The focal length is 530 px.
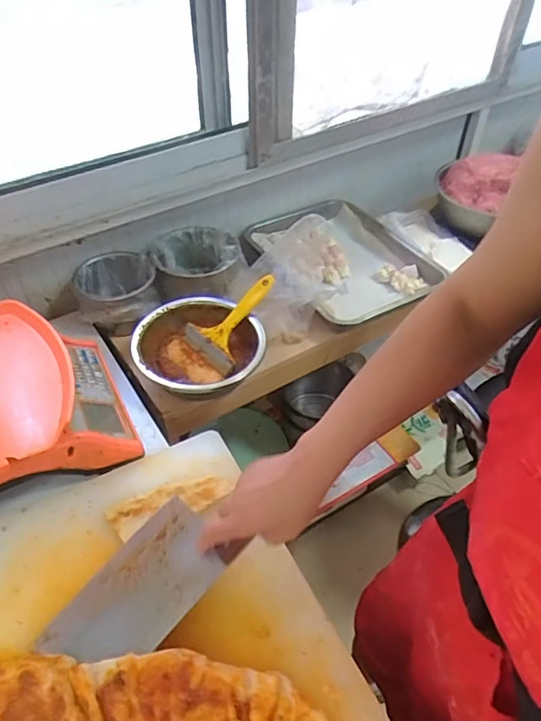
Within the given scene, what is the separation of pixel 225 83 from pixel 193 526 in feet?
2.106

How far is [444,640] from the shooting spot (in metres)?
0.461

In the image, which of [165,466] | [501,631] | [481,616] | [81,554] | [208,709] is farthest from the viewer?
[165,466]

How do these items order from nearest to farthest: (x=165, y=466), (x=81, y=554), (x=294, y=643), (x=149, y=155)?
(x=294, y=643), (x=81, y=554), (x=165, y=466), (x=149, y=155)

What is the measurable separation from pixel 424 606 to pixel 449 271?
61.1 cm

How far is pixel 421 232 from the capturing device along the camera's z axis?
1.038 m

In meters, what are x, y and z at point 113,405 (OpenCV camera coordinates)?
(-0.217, 0.063, 0.711)

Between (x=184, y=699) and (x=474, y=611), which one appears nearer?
(x=474, y=611)

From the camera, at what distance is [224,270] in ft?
2.868

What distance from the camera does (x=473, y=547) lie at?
1.255 feet

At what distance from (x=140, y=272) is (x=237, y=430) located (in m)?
0.413

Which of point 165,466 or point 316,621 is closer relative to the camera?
point 316,621

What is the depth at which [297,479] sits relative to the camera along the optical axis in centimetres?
48.8

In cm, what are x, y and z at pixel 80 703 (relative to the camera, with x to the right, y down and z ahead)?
(-17.6, 31.8, 46.7)

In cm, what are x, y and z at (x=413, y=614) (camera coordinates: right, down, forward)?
(14.8, 26.3, 54.3)

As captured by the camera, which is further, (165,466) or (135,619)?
(165,466)

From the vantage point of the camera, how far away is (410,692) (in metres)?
0.618

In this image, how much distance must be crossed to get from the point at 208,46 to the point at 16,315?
455 millimetres

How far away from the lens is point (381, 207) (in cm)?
118.1

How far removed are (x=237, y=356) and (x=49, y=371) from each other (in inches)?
11.10

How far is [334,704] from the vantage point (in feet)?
1.591

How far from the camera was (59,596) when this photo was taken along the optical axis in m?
0.546

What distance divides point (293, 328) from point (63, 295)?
1.309 feet
